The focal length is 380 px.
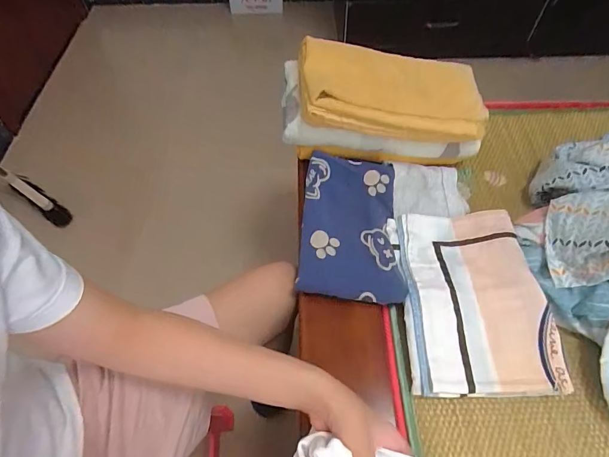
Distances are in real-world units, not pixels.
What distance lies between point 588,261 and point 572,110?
0.478 m

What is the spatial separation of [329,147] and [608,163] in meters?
0.445

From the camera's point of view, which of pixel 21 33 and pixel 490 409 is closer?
pixel 490 409

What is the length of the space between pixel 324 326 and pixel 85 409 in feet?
1.000

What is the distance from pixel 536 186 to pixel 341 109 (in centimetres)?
38.5

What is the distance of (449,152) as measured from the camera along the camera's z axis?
688 mm

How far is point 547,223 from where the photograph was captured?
1.925 feet

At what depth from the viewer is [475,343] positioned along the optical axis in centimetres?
51.7

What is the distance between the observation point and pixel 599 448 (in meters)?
0.479

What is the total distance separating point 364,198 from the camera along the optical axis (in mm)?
638

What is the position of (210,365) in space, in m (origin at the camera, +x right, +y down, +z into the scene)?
(-0.095, 0.138, 0.381)

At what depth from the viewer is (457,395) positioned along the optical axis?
494 millimetres

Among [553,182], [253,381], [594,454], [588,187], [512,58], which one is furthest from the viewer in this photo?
[512,58]

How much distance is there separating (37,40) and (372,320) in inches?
66.73

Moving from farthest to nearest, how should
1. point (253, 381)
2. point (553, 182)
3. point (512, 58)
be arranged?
point (512, 58) > point (553, 182) > point (253, 381)

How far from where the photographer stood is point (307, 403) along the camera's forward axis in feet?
1.230

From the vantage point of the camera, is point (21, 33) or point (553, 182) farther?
point (21, 33)

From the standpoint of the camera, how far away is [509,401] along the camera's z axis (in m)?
0.508

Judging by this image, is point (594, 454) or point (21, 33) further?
point (21, 33)

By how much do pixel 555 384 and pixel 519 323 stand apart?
3.23 inches

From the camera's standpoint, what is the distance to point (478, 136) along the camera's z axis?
659 mm

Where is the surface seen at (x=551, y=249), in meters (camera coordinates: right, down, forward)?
(0.379, 0.033, 0.576)

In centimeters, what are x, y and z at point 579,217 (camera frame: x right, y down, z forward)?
(40.4, -1.6, 55.3)
